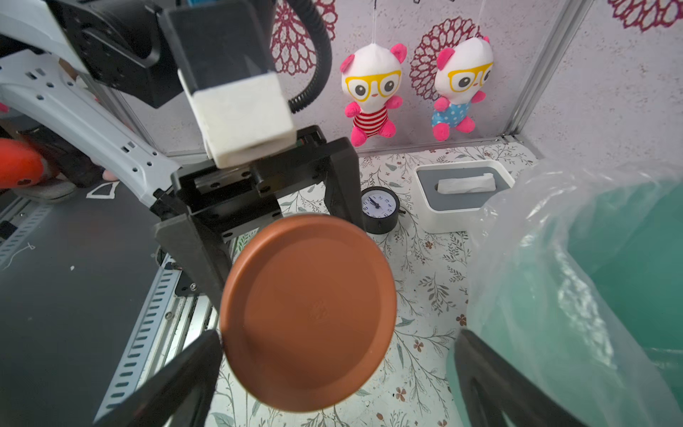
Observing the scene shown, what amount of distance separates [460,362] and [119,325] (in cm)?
51.4

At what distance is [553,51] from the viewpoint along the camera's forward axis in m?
0.546

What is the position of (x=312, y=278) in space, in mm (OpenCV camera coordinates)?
(-11, 27, 101)

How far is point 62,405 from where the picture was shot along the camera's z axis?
1.066 feet

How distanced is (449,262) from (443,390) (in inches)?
7.31

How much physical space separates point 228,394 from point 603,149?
78.5 centimetres

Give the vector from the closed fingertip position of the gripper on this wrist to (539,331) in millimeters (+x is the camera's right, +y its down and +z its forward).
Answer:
(96, 4, 19)

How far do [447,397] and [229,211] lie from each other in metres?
0.340

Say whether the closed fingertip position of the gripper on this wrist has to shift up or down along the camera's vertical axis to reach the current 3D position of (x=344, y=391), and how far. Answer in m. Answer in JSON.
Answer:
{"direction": "down", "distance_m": 0.025}

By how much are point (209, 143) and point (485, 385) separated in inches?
4.56

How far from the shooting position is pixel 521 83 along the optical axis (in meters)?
0.609

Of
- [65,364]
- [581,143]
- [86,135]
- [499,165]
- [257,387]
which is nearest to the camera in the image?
[257,387]

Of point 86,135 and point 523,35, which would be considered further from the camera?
point 523,35

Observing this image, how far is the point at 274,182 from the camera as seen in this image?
0.510 ft

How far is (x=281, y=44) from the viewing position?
0.524 m

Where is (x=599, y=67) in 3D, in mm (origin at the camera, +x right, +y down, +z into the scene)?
(521, -264, 475)

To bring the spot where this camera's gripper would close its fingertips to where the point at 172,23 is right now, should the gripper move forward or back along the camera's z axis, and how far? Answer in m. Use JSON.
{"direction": "back", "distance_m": 0.022}

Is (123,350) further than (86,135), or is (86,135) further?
(123,350)

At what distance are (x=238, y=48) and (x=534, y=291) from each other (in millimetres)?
162

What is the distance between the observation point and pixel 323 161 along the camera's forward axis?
0.161 metres

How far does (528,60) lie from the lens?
0.573 meters

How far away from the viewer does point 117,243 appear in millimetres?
492

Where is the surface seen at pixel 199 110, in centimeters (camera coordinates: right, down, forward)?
(-4.4, -2.9, 7.5)

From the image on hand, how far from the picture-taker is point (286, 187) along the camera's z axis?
169mm

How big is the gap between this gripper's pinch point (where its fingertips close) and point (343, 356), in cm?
1.5

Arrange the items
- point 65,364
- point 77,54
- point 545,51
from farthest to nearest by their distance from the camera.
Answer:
1. point 545,51
2. point 65,364
3. point 77,54

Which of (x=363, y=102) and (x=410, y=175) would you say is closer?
(x=363, y=102)
